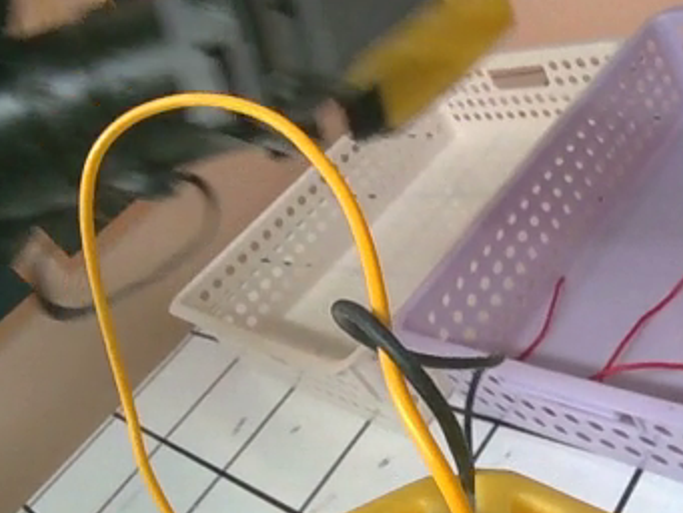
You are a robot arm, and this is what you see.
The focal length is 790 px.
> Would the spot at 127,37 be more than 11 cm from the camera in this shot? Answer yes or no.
Yes
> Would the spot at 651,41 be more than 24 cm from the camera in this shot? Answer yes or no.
Yes
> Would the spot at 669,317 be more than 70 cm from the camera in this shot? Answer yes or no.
No
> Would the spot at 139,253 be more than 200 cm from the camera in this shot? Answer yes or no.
No
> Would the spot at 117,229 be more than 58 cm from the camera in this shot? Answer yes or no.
Yes
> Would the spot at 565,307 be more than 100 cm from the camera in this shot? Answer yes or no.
No
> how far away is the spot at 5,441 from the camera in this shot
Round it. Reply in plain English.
It's 77 cm away.
